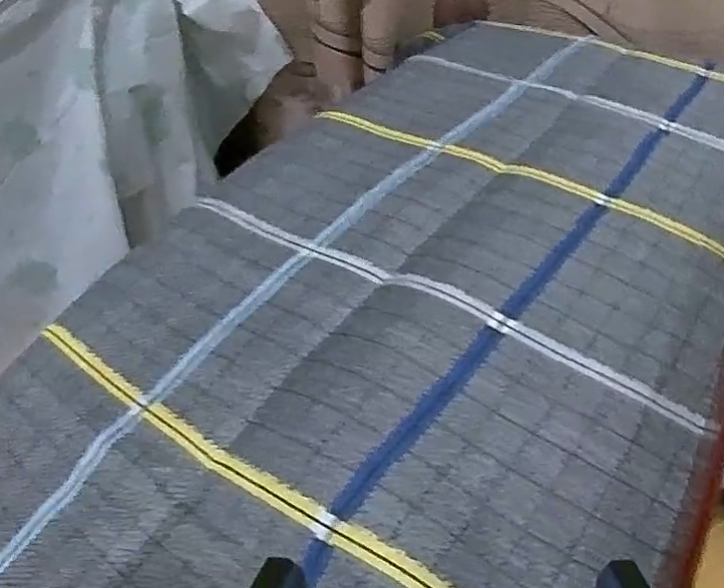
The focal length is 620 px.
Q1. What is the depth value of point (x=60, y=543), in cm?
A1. 19.6

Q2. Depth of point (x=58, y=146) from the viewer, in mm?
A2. 626

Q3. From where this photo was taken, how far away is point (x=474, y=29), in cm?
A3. 49.9

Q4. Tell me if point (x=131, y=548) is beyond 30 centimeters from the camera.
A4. No.

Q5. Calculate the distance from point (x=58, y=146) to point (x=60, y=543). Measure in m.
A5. 0.553

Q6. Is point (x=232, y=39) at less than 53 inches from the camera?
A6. Yes.

